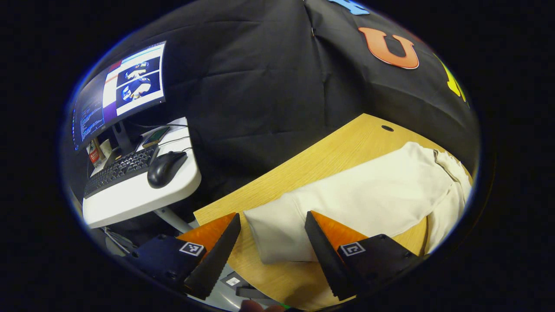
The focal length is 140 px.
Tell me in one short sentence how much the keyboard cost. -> The photo doesn't show what the keyboard cost, so I can't tell.
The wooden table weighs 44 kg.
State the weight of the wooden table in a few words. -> 44 kg
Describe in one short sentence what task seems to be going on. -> A gripper seems to be handling or folding a piece of cream fabric on a wooden table.
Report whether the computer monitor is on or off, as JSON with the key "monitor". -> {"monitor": "on"}
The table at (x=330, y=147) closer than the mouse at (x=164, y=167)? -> no
